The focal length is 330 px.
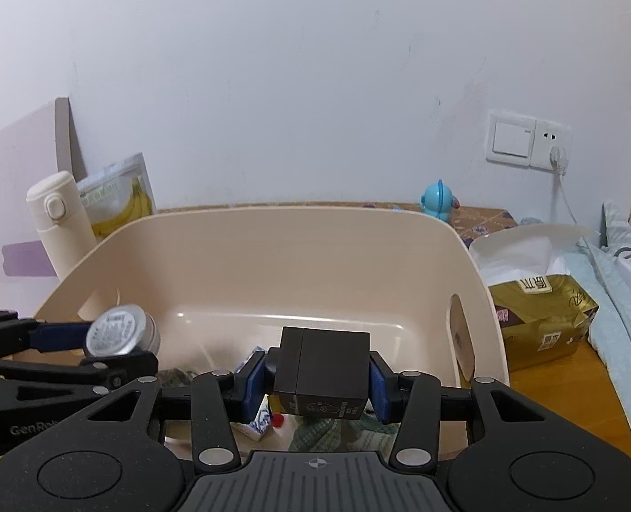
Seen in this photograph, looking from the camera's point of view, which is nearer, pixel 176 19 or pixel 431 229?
pixel 431 229

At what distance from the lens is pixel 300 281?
304 mm

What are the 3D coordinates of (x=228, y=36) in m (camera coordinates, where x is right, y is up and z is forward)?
(-0.136, 0.351, 0.433)

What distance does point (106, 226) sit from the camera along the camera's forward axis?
37.6cm

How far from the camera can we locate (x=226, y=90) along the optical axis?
1.587ft

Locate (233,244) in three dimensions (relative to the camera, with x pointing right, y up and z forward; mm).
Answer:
(-73, 11, 295)

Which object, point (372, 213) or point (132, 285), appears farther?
point (132, 285)

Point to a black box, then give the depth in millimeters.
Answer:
[320,379], 116 millimeters

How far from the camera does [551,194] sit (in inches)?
19.64

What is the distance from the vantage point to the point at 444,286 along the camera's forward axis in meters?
0.24

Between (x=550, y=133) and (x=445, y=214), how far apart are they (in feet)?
0.85

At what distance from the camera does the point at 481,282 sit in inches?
6.89

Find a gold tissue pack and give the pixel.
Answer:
(539, 308)

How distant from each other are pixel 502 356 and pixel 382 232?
155 millimetres

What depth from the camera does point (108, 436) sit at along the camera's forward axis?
5.3 centimetres

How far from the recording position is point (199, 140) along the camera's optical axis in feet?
1.75

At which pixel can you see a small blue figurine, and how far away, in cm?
(438, 200), 44.7 cm

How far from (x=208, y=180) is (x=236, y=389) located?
0.54m

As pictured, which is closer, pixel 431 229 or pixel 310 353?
pixel 310 353

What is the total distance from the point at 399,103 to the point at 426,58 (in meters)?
0.09
